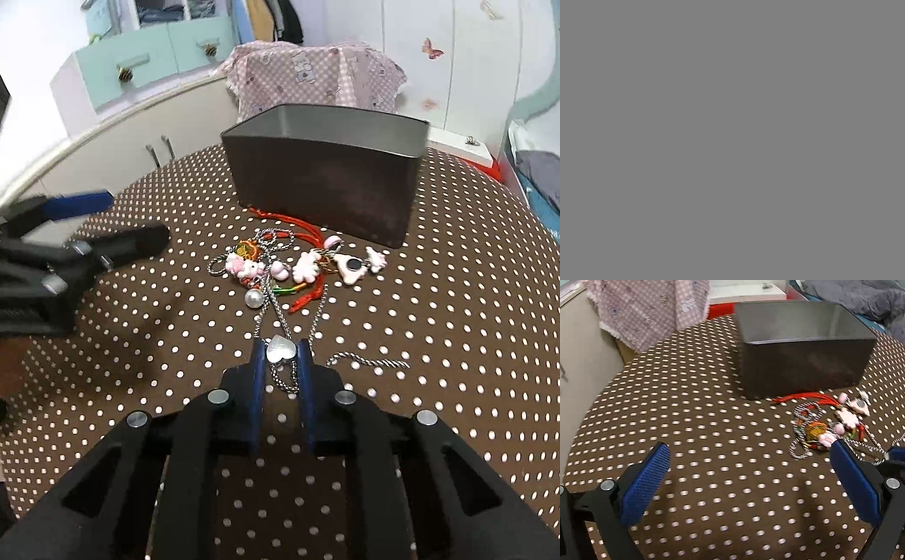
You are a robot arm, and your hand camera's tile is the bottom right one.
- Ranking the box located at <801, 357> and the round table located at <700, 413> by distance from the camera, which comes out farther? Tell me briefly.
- That's the round table.
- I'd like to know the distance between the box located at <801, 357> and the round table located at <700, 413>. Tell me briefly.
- 4.3 in or so.
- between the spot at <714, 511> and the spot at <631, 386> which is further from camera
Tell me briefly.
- The spot at <631, 386>, by depth.
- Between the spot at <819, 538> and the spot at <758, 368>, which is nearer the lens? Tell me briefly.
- The spot at <819, 538>, I think.
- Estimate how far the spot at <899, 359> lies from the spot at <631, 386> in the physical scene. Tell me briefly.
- That's roughly 15.6 in.
